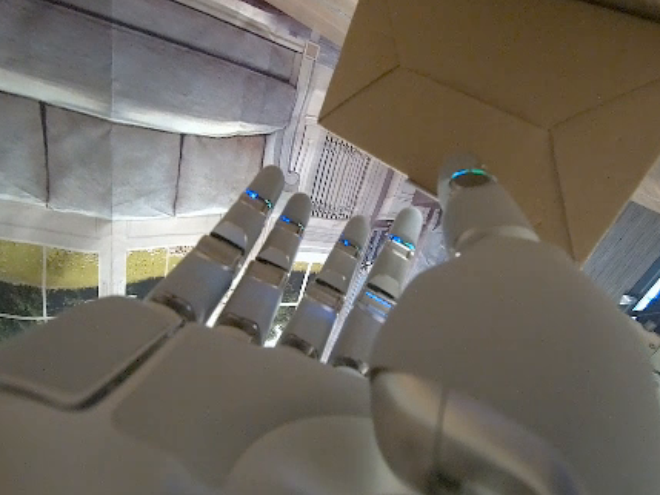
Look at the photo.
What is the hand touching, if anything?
Possibly a brown cardboard box, by the thumb.
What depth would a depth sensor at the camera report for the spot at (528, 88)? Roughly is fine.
14 centimeters
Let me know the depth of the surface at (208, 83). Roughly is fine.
58 centimeters
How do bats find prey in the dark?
Many bats use echolocation, listening for echoes of their calls.
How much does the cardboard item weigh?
Can't tell from the photo.
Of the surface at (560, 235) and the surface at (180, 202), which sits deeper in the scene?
the surface at (180, 202)
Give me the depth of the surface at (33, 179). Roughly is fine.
54 centimeters
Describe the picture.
A pale robotic hand with glowing blue lights on its fingers reaches upward beside a brown cardboard box, with grey panels and a patterned surface behind.
